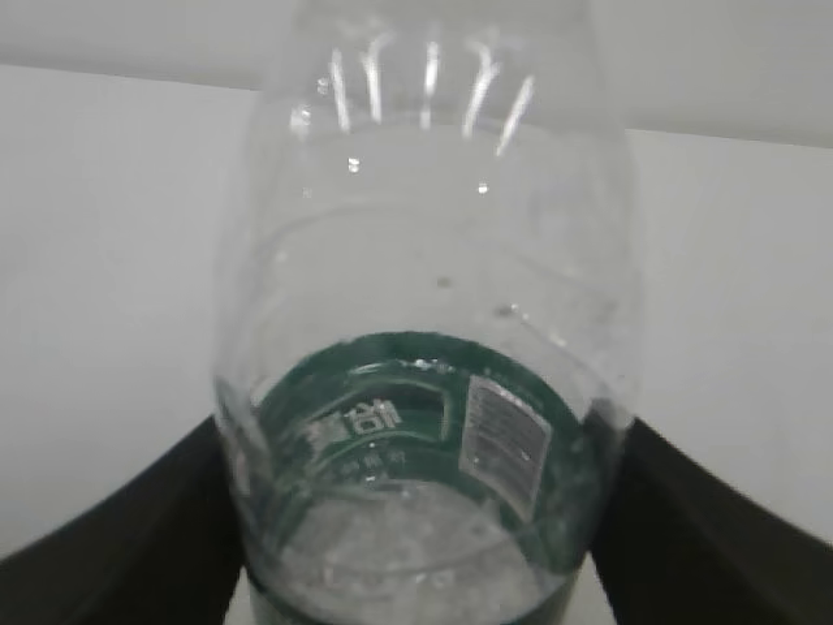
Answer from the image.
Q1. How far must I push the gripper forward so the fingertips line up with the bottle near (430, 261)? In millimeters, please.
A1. 167 mm

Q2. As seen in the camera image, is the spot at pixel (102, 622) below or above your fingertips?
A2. below

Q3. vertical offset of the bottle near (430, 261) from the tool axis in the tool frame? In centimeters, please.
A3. down 3.4 cm

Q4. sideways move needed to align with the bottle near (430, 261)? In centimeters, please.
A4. right 1.1 cm

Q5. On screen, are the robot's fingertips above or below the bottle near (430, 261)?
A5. below

